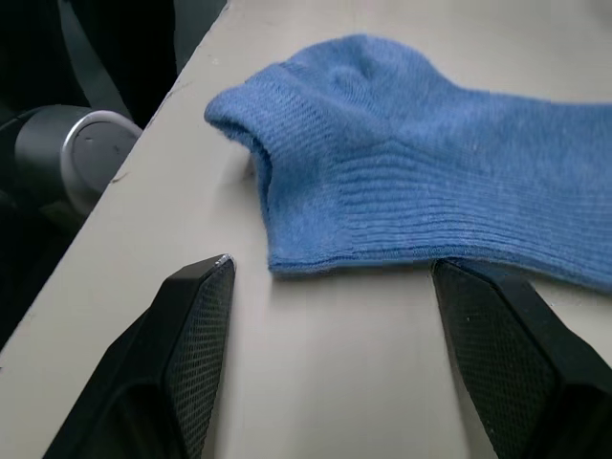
Of the spot at pixel [413, 52] and the spot at pixel [490, 214], the lower depth value goes to the spot at pixel [490, 214].
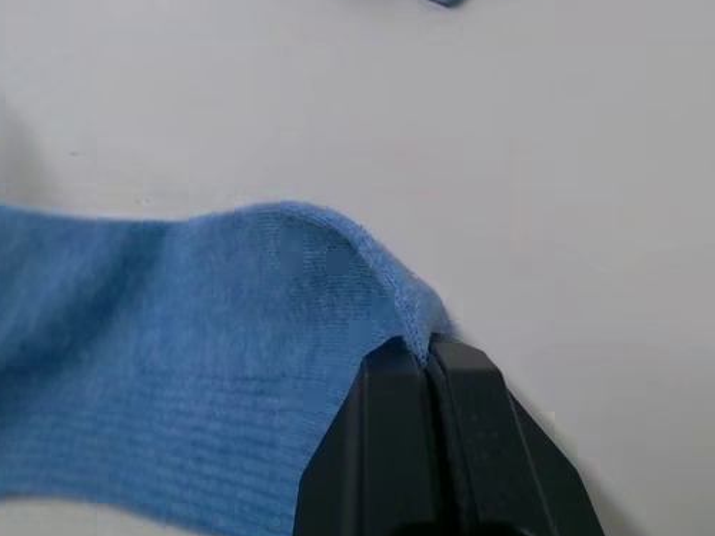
Of the spot at pixel [485, 5] and the spot at pixel [182, 318], the lower depth value goes to the spot at pixel [182, 318].
